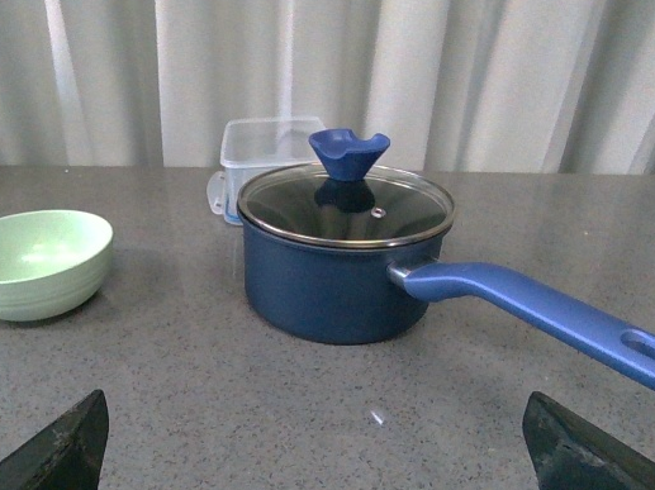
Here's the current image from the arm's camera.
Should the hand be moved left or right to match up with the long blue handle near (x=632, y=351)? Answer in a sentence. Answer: From the hand's current position, the long blue handle near (x=632, y=351) is to the right.
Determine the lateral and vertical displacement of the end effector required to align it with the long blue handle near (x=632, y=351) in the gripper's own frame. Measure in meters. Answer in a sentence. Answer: The sideways and vertical offset from the gripper's axis to the long blue handle near (x=632, y=351) is 0.160 metres right and 0.069 metres down.
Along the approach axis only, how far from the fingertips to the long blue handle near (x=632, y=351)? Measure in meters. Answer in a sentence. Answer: The long blue handle near (x=632, y=351) lies ahead of the gripper tips, along the gripper axis, by 0.109 metres.
